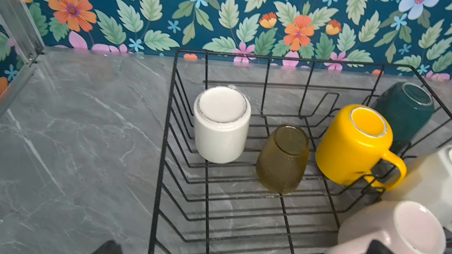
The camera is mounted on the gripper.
- If I poke the pale pink mug at 399,235 on its left side, will it slide toward the centre of the photo?
- no
- If this photo were flipped top to bottom, which half would the faceted white mug at 449,185 appear in, left or right?
- right
- Suppose the planner flips the frame vertically. Which side, left or right, holds the glossy yellow mug at 353,143?
- right
- If this photo were rotated 90 degrees clockwise, would the glossy yellow mug at 353,143 be below or above the faceted white mug at 449,185?
- above
- If the matte cream mug at 220,123 and the pale pink mug at 399,235 were packed into a tray keeping their left-to-right order from the photo, which end would the matte cream mug at 220,123 go in, right or left?
- left
